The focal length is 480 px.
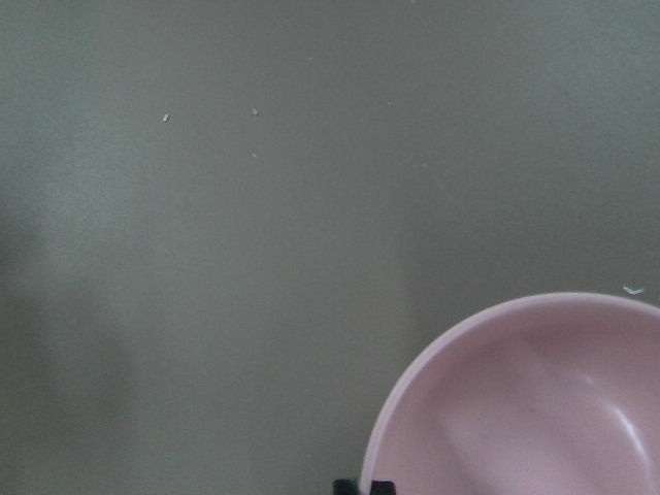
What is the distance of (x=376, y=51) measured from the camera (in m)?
0.24

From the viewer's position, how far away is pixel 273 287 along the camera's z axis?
0.22m

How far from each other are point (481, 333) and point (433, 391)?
0.03 m

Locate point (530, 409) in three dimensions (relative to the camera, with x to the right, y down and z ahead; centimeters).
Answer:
(8.0, 6.4, 19.2)

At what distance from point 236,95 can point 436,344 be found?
6.20 inches

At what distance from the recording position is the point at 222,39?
0.834 feet

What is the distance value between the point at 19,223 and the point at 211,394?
13.5 cm

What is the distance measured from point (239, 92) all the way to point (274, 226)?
7.5cm

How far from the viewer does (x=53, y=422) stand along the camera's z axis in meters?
0.22

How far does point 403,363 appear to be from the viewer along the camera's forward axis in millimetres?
207

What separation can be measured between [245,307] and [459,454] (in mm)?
110

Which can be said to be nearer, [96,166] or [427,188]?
[427,188]

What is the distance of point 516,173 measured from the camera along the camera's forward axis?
22.0 centimetres

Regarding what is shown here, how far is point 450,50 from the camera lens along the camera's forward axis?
0.24 metres

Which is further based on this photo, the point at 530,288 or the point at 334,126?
the point at 334,126

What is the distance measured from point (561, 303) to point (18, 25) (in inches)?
12.56

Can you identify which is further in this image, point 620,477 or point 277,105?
point 277,105

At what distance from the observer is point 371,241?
22.1 cm

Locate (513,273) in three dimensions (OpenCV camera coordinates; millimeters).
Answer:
(80, 10, 211)

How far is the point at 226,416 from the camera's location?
21.0cm

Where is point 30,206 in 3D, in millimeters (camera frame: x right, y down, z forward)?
(-153, -22, 245)
